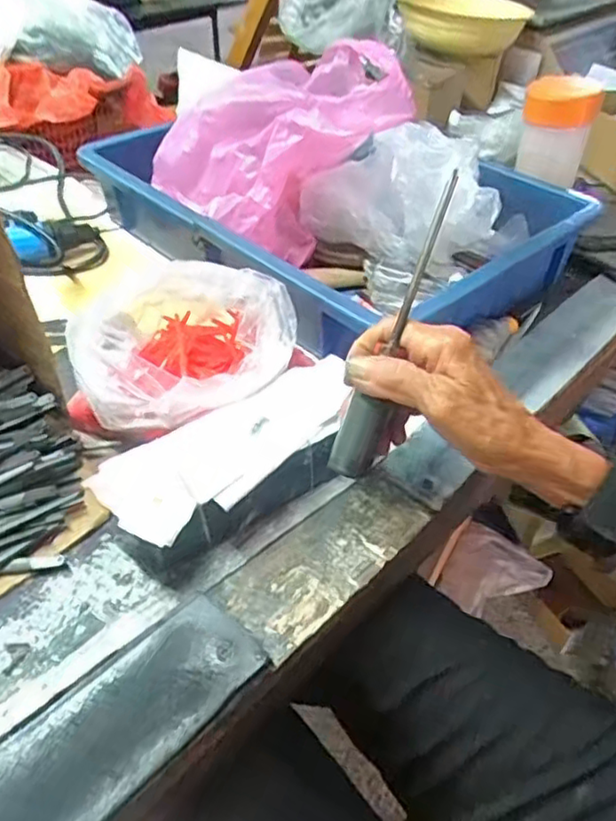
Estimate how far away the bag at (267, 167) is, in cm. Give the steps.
Edge pixels: (375, 40), (234, 233)
Real size parallel to the image plane ≈ 20.3 cm
Size in pixels = √((375 − 234)² + (233 − 40)²) = 239 px
Focal length ≈ 650 px
Distance from the camera = focal length × real size / size in pixels = 650 × 20.3 / 239 = 55.2 cm
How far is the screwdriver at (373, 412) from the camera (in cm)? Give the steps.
Edge pixels: (458, 173), (332, 469)
Real size parallel to the image plane ≈ 17.9 cm
Size in pixels = √((458 − 332)² + (469 − 173)²) = 322 px
Distance from the camera = focal length × real size / size in pixels = 650 × 17.9 / 322 = 36.1 cm
